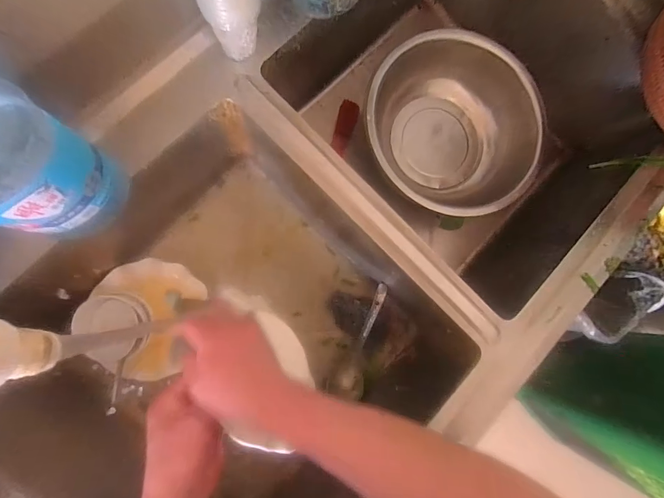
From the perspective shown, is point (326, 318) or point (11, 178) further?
point (326, 318)

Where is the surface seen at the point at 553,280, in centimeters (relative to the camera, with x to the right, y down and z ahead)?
(32.3, 4.6, 51.0)

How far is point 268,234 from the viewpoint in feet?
2.282

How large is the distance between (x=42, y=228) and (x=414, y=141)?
0.630 m

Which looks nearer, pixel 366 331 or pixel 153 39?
pixel 153 39

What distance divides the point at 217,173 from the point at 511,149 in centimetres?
56.7

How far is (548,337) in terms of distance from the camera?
0.499 m

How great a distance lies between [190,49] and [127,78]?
87 mm

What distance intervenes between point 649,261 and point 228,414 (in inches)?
42.83

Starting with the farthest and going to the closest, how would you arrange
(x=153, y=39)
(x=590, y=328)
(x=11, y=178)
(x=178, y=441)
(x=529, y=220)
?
(x=590, y=328)
(x=529, y=220)
(x=153, y=39)
(x=178, y=441)
(x=11, y=178)

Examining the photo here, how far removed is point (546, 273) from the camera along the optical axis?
1.701ft

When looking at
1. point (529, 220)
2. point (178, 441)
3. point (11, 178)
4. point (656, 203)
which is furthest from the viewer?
point (529, 220)

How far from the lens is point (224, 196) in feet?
2.192

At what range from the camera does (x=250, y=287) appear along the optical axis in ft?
2.250

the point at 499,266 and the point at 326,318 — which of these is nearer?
the point at 499,266

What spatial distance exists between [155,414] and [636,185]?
28.29 inches

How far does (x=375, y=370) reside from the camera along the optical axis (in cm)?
69.2

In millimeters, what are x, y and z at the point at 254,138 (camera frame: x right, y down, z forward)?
(-144, -205, 649)

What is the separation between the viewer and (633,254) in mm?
905

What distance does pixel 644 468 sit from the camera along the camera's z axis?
89.6 cm

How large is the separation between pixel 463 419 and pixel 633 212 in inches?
16.01

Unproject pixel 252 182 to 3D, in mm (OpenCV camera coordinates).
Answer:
(-153, -128, 675)

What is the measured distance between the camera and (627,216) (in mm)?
537
